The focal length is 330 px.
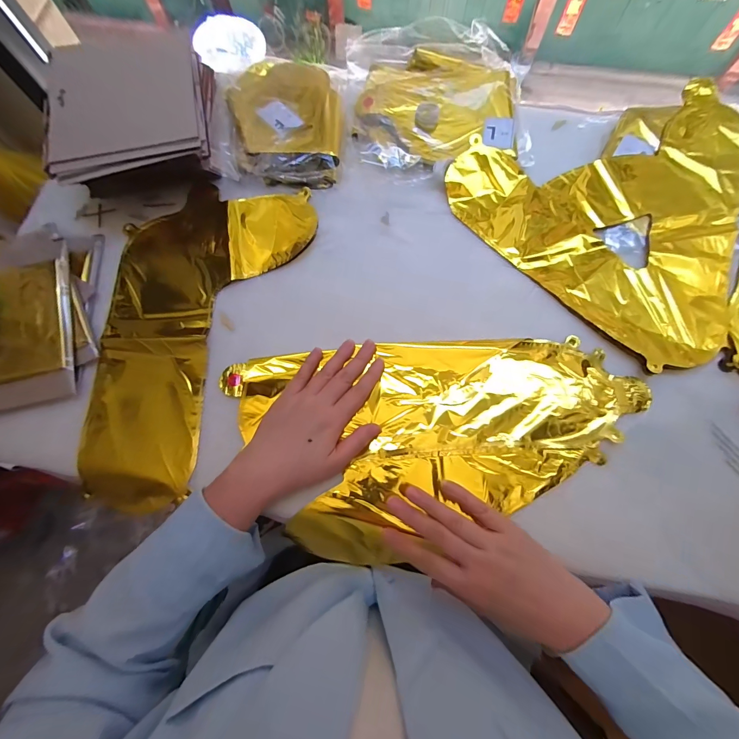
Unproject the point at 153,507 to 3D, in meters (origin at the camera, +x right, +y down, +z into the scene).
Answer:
(-0.228, 0.146, 0.349)

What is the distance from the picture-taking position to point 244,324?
1.304 feet

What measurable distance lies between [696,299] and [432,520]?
0.405 metres

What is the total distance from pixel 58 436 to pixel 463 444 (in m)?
0.444

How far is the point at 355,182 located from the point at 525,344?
0.994ft

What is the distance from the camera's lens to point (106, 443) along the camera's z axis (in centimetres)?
35.1

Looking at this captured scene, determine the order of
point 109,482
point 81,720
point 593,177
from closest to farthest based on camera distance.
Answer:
point 81,720
point 109,482
point 593,177

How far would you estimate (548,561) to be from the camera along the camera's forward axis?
0.948ft

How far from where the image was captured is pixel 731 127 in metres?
0.439

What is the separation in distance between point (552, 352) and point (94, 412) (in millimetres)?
516

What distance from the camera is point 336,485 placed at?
13.45 inches

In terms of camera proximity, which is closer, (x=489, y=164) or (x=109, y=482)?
(x=109, y=482)

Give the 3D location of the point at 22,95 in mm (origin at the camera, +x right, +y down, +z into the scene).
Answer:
(-610, -481, 580)

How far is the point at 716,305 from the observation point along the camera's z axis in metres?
0.390

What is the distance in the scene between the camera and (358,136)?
1.506ft

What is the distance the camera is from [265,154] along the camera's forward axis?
1.423 feet

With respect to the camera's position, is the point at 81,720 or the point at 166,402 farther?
the point at 166,402

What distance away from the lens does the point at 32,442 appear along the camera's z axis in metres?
0.365

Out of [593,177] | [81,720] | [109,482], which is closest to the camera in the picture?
[81,720]

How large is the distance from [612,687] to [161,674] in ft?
1.227

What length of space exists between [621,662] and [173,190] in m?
0.690

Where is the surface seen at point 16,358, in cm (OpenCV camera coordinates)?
(-39.5, -1.2, 36.9)

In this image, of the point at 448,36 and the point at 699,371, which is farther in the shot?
the point at 448,36
